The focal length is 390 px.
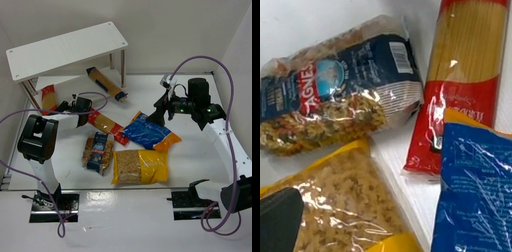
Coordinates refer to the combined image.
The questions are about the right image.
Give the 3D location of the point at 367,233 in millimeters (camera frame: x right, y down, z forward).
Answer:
(-18, 106, 376)

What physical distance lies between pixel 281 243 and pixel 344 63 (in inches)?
12.79

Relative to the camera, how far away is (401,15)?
1.699 feet

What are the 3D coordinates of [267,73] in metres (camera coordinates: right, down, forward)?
(-0.137, -0.061, 0.470)

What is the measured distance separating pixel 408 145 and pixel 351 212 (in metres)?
0.104

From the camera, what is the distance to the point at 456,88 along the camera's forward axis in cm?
42.6

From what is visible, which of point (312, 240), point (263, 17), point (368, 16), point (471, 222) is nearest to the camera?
point (471, 222)

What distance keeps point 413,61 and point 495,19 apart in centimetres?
11.1

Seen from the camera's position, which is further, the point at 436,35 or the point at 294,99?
the point at 436,35

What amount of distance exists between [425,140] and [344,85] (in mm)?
106

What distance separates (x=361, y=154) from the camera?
1.404ft

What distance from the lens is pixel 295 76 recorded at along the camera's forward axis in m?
0.444

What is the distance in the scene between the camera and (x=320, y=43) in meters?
0.489

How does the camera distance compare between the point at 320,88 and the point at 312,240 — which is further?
the point at 320,88

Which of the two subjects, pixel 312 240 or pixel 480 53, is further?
pixel 480 53

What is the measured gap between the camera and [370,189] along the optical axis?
0.406 m

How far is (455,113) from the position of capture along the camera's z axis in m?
0.398

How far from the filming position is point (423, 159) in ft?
1.350

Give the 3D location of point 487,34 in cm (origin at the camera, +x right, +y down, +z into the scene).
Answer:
(11.9, -10.7, 44.6)

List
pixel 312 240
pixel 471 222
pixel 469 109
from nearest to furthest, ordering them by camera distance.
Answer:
1. pixel 471 222
2. pixel 312 240
3. pixel 469 109

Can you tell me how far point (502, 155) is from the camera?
357 mm

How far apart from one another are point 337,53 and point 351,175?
0.141 meters

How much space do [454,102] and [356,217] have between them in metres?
0.161
